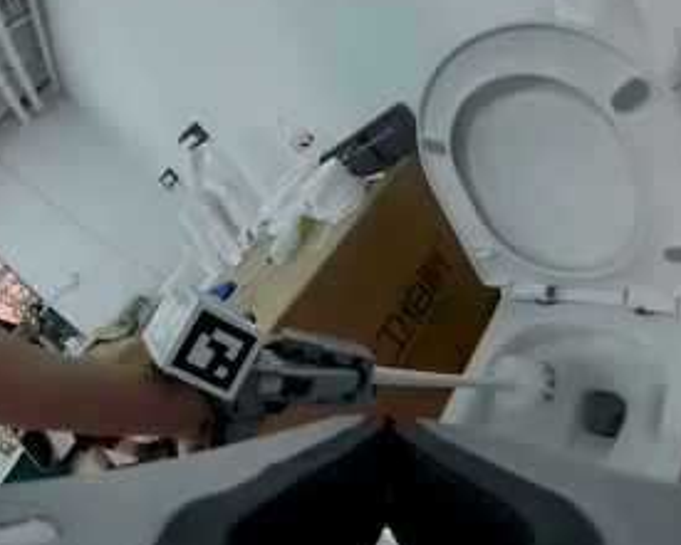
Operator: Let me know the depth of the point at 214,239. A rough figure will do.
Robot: 2103 millimetres
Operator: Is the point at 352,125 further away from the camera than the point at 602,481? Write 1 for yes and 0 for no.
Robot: 1
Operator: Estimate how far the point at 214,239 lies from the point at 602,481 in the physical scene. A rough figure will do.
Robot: 2194 millimetres
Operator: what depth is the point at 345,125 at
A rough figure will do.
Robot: 1037 millimetres
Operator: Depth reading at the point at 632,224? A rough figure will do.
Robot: 366 millimetres
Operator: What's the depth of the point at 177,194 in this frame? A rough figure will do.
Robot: 2817 millimetres
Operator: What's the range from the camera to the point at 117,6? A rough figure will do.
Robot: 1268 millimetres
